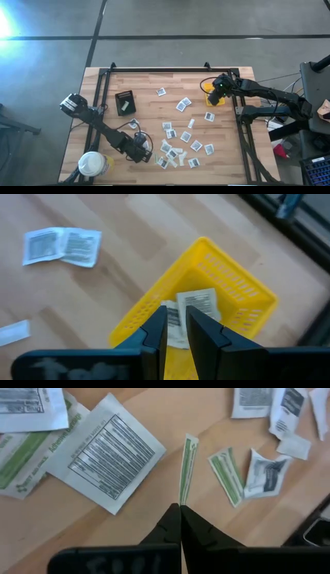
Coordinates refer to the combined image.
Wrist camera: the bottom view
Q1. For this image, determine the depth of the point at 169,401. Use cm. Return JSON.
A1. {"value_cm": 11.1}

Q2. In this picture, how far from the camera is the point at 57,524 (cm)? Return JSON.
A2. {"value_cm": 9.8}

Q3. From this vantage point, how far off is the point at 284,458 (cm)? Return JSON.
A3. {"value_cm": 17.6}

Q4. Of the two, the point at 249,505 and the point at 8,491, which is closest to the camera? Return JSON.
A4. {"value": "point at 8,491"}

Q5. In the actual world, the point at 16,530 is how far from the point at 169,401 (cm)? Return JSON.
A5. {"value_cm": 11.7}

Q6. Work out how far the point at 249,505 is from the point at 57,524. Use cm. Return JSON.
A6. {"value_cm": 16.5}

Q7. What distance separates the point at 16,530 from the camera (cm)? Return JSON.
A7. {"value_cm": 9.0}

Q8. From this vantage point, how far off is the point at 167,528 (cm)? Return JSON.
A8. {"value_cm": 7.2}

